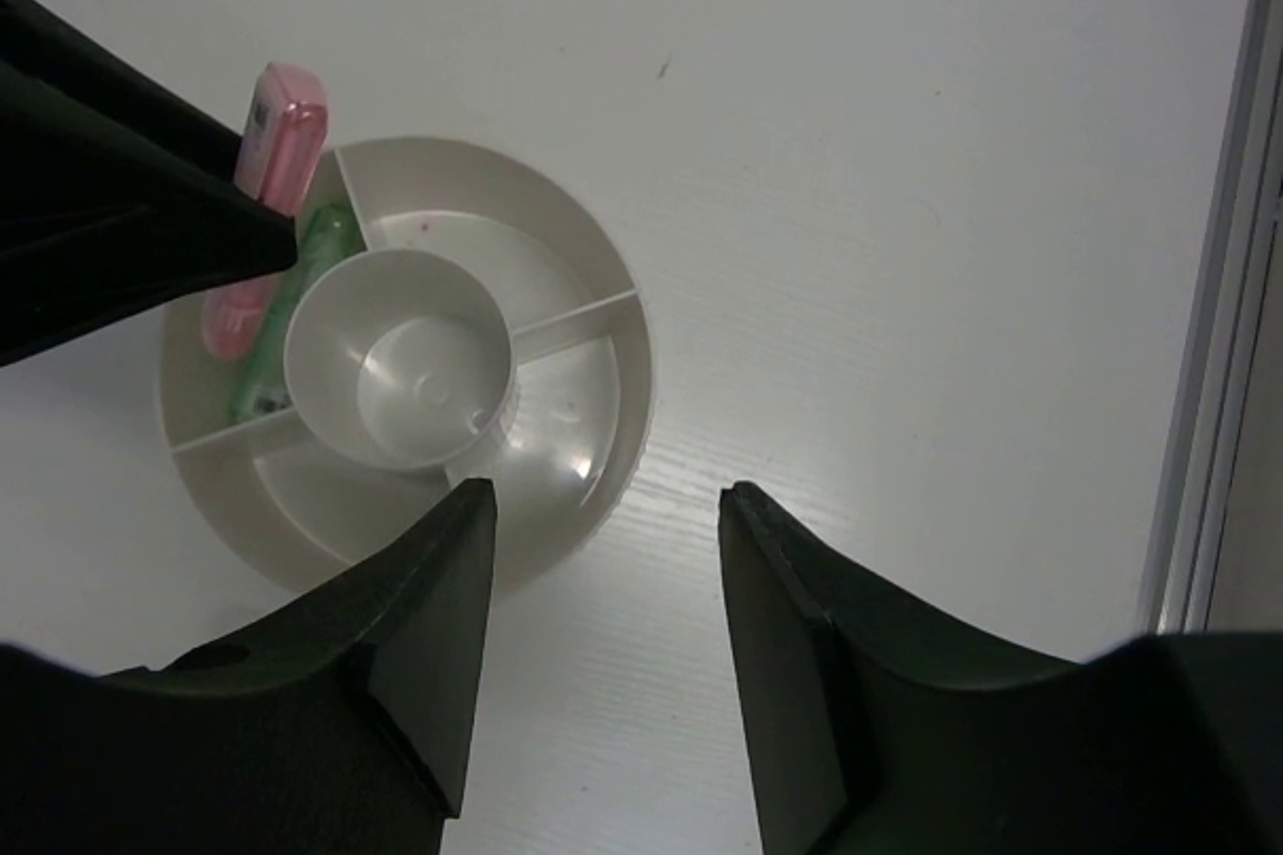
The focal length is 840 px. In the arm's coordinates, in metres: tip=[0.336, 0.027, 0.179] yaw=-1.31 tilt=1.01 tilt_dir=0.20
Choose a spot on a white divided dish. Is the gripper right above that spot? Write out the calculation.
White divided dish: at (471, 348)
Going straight down, the gripper lands at: (563, 501)
Offset right in the picture ≈ -0.031 m
Offset up in the picture ≈ 0.044 m
Picture right, in the arm's axes = (cos(yaw), sin(yaw)) = (cos(-1.31), sin(-1.31)) = (0.258, -0.966)
Picture up, in the arm's axes = (-sin(yaw), cos(yaw)) = (0.966, 0.258)
Move = offset right × picture right + offset up × picture up = -0.031 × (0.258, -0.966) + 0.044 × (0.966, 0.258) = (0.035, 0.041) m
Target = tip + move = (0.336, 0.027) + (0.035, 0.041) = (0.371, 0.068) m
Distance to move = √(0.035² + 0.041²) = 0.054 m
Lined up (within 0.02 m)? 0.054 ≥ 0.02, so no
